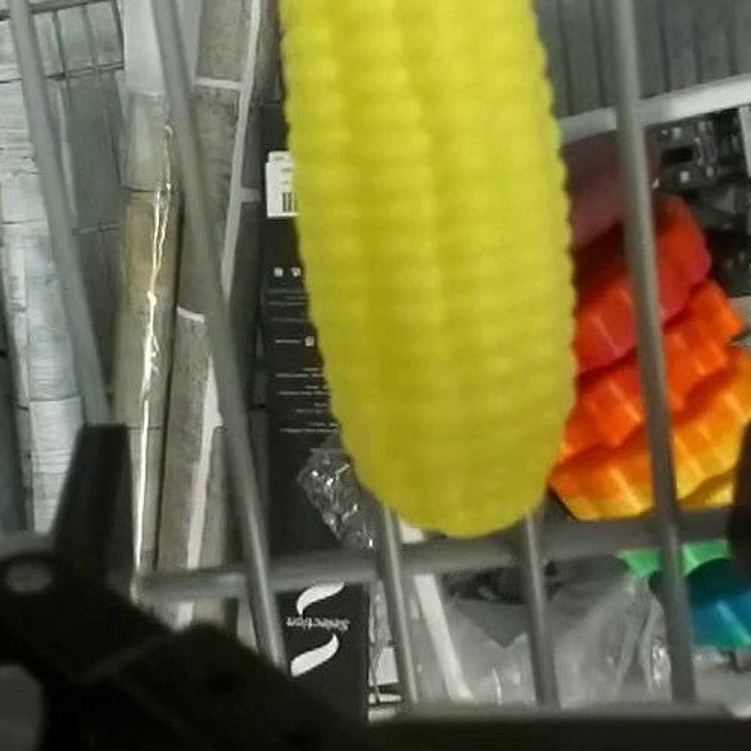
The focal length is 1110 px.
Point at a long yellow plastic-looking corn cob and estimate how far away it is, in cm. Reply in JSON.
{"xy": [432, 206], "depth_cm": 12.8}
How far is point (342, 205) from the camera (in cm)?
13.3
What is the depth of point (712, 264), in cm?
55.7
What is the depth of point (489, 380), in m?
0.13
